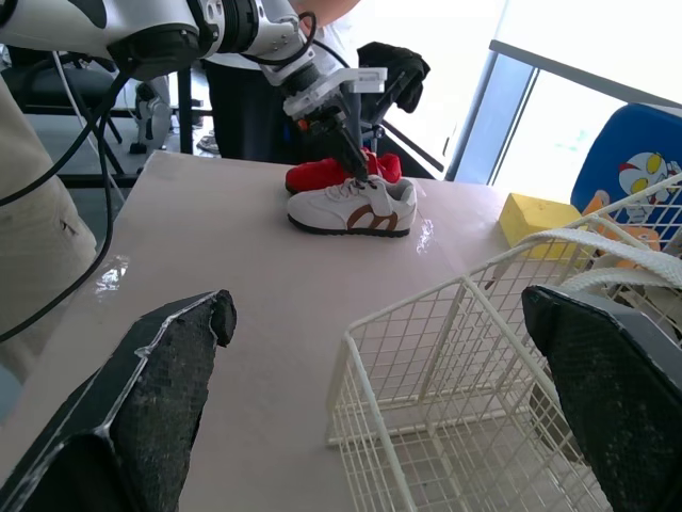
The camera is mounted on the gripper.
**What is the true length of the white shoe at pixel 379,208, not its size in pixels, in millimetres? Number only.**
158

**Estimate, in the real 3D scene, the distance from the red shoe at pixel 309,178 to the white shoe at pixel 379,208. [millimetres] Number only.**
117

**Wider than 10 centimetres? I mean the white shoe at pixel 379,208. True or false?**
False.

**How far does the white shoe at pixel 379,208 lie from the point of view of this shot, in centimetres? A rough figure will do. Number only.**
50

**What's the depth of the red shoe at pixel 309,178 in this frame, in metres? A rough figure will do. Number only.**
0.56

